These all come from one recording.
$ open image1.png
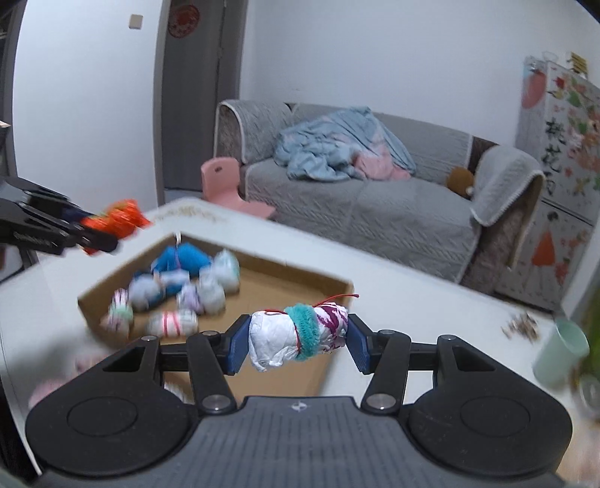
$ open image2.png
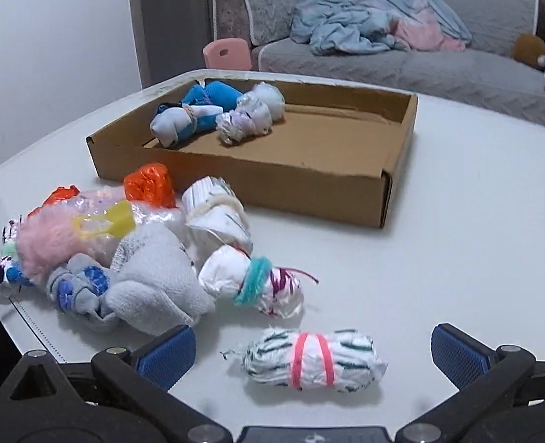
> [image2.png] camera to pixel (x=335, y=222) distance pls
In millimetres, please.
292 millimetres
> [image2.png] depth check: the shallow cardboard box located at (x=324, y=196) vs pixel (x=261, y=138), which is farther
Pixel (x=261, y=138)
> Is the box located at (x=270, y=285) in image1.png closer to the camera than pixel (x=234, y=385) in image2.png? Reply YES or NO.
NO
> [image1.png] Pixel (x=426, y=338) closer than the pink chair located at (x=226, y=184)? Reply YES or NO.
YES
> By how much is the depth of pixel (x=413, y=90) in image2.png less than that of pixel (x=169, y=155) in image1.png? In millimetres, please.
1024 millimetres
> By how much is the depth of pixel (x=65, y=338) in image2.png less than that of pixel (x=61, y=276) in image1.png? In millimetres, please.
185 millimetres
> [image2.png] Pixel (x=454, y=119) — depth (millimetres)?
474 millimetres
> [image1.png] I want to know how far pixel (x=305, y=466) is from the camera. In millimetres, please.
37 millimetres
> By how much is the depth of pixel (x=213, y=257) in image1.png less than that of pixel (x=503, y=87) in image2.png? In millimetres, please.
527 millimetres
